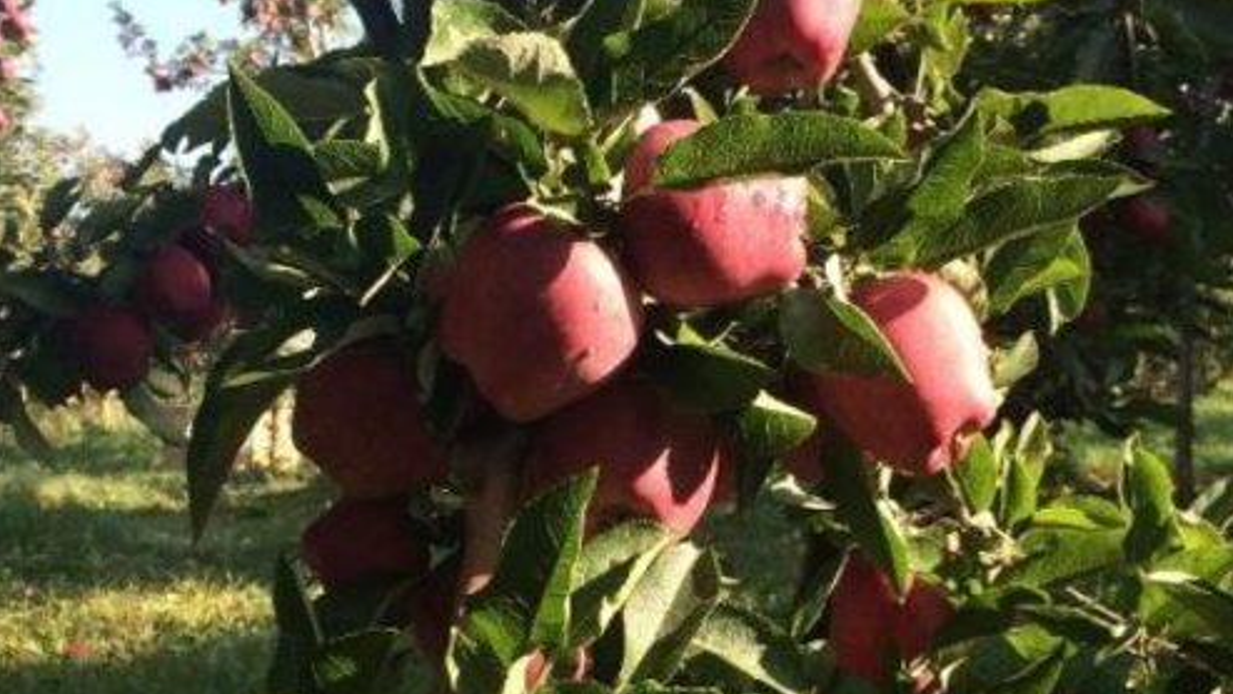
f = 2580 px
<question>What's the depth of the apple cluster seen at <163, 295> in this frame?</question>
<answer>About 60.1 in.</answer>
